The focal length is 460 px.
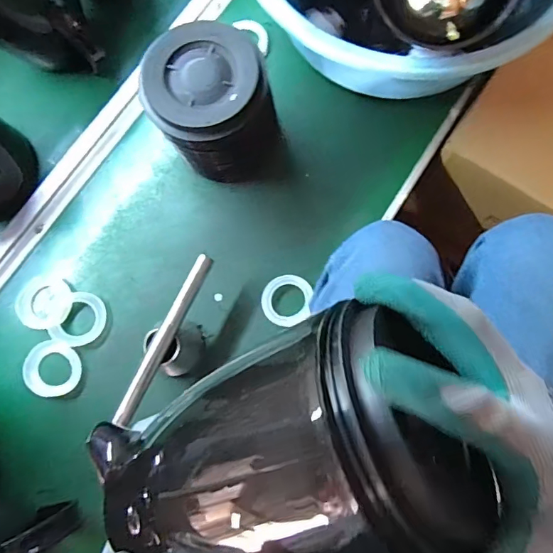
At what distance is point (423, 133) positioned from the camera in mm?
564

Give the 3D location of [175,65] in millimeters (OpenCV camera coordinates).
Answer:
(-96, -202, 437)

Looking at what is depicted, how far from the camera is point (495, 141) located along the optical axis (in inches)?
22.67

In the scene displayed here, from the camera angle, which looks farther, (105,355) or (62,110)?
(62,110)

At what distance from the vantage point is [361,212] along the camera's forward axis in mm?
559

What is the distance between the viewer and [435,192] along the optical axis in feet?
2.342

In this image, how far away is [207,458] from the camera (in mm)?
328

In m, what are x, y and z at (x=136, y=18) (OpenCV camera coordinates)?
(-0.192, -0.357, 0.630)

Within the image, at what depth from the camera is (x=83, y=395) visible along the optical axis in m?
0.532

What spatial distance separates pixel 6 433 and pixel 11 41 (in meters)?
0.421

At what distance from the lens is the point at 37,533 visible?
42.1cm

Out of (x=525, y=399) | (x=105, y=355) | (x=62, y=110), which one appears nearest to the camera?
(x=525, y=399)

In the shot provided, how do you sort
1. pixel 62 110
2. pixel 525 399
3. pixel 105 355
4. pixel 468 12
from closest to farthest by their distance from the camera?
pixel 525 399
pixel 468 12
pixel 105 355
pixel 62 110

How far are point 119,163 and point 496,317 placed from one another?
18.07 inches

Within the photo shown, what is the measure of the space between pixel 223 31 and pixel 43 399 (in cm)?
42.2

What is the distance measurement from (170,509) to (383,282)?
0.652 feet

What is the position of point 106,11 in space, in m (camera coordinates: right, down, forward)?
(-0.219, -0.344, 0.590)

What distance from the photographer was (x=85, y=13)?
563 mm

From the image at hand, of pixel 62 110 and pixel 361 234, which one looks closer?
pixel 361 234

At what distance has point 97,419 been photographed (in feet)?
1.750

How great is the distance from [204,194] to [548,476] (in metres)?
0.451

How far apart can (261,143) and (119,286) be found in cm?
23.3

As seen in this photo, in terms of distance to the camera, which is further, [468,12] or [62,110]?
[62,110]
